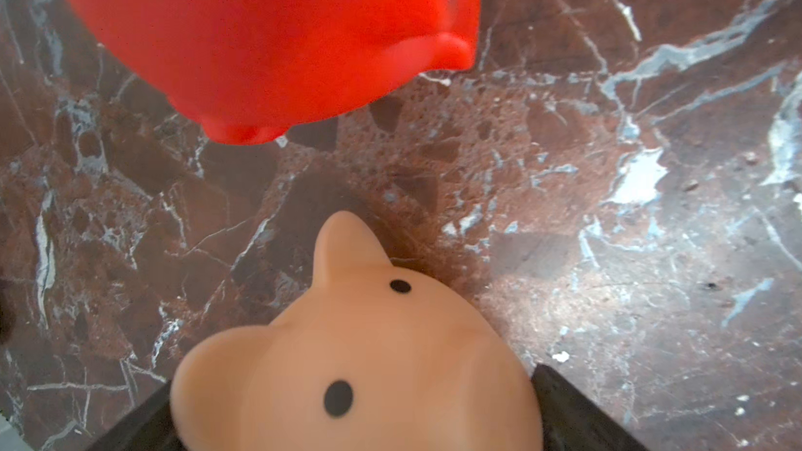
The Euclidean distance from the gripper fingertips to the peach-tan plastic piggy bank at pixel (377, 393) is 21mm.
